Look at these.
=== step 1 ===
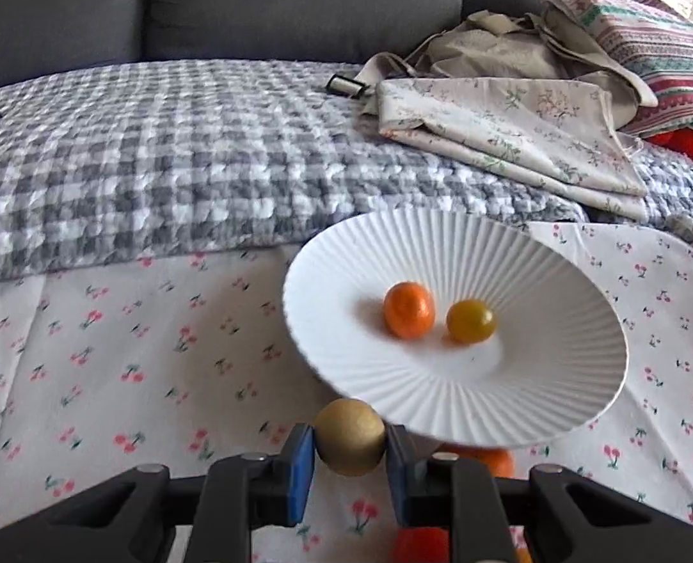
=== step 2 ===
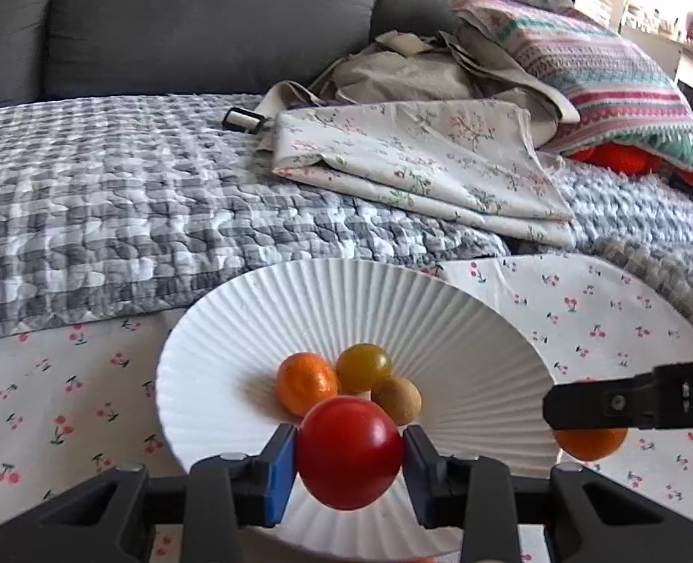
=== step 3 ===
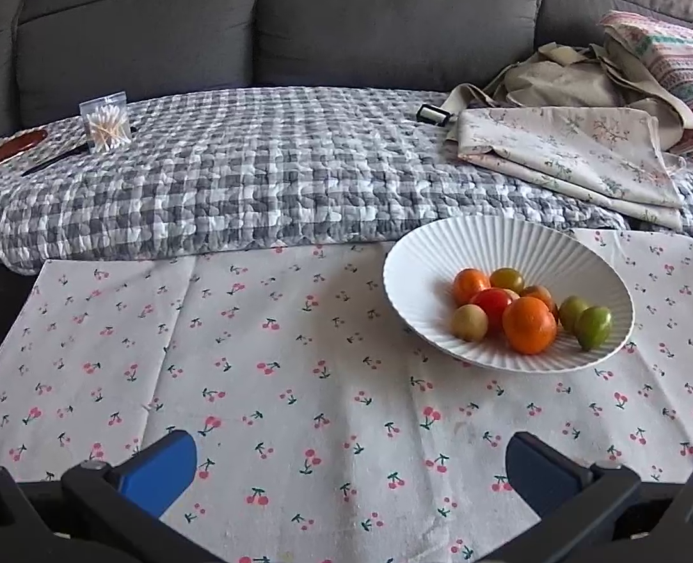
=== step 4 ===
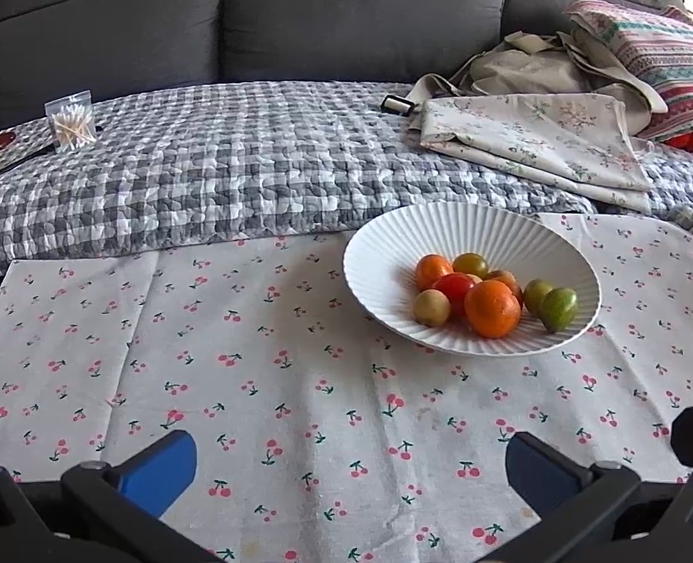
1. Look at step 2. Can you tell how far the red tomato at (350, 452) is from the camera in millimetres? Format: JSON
{"value_mm": 131}
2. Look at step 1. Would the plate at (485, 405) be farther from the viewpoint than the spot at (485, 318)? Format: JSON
{"value": false}
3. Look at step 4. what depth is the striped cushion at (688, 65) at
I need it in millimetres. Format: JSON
{"value_mm": 579}
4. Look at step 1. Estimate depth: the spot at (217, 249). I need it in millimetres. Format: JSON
{"value_mm": 357}
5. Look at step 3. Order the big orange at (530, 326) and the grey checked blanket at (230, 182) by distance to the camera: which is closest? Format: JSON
{"value": "big orange"}
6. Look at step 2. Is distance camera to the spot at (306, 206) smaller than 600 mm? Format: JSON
{"value": true}
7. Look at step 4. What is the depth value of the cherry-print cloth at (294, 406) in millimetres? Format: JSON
{"value_mm": 314}
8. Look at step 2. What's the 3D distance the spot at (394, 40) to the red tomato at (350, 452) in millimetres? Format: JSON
{"value_mm": 735}
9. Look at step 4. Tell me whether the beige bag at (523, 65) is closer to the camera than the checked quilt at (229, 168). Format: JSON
{"value": false}
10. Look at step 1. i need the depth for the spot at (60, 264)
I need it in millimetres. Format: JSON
{"value_mm": 322}
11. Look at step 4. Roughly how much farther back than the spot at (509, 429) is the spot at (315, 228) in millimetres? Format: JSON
{"value_mm": 182}
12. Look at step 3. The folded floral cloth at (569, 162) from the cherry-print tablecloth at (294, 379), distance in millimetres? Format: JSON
{"value_mm": 447}
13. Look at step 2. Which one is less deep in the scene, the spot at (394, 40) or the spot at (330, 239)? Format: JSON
{"value": "spot at (330, 239)"}
